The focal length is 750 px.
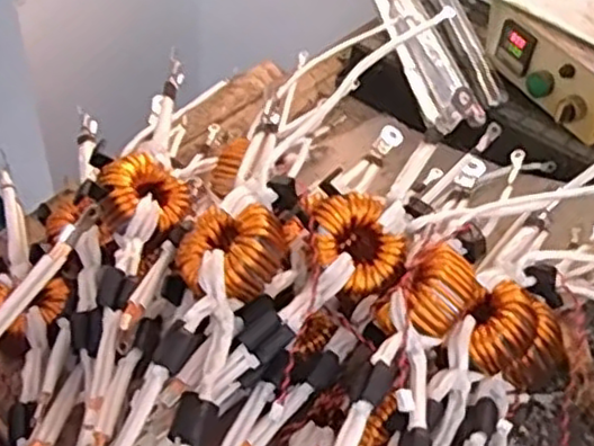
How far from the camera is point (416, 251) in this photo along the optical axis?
1.888ft

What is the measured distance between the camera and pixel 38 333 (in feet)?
2.10

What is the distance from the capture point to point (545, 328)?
23.32 inches

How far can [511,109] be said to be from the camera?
0.85 m

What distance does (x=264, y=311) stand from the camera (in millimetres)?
552

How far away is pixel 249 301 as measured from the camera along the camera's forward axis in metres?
0.56

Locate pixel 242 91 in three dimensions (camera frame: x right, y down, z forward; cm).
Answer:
(-6.7, -16.2, 92.6)

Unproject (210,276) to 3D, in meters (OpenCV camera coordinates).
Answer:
(-0.061, 0.038, 0.533)

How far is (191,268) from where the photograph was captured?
565 mm

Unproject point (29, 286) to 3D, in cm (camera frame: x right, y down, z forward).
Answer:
(-16.7, 4.0, 47.0)

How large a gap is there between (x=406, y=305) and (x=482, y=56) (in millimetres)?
466

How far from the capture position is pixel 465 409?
546mm

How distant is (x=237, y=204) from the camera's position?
56.9 cm
